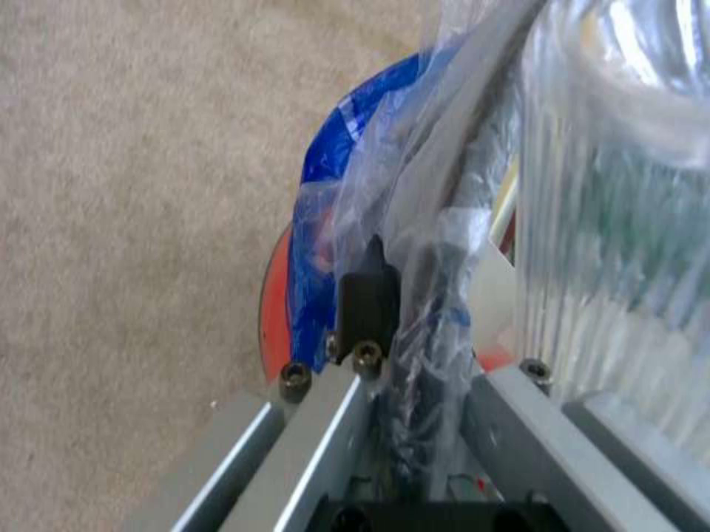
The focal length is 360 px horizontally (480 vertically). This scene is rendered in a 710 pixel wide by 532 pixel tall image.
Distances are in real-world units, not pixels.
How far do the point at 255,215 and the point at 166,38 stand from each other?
0.653 ft

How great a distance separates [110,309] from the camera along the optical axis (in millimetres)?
343

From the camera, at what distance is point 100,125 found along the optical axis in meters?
0.380

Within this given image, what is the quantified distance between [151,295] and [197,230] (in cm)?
7.1

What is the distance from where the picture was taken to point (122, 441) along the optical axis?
12.70 inches

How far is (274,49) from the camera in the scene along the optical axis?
52.0cm

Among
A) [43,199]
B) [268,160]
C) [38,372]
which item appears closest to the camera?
[38,372]

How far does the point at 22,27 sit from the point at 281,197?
290mm

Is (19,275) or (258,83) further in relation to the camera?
(258,83)

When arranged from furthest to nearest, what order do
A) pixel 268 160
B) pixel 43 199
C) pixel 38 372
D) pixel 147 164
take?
pixel 268 160 > pixel 147 164 > pixel 43 199 > pixel 38 372

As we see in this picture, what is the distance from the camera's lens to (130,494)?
318 mm

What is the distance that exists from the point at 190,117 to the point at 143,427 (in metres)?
0.264

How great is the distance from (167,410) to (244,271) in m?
0.133

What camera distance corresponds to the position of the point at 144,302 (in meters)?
0.358

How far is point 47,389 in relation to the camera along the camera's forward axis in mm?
306

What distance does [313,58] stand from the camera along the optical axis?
55.3 centimetres

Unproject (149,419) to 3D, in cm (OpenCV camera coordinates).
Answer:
(-19.2, 10.9, 33.6)

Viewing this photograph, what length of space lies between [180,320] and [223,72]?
0.826 feet

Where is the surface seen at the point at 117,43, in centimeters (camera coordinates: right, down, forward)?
(-27.2, -19.1, 41.2)

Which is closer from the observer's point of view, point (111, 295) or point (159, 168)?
point (111, 295)

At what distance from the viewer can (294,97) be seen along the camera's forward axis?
51.5 cm

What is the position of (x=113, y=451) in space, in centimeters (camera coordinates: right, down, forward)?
(-21.4, 12.4, 31.8)

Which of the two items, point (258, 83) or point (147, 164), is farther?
point (258, 83)
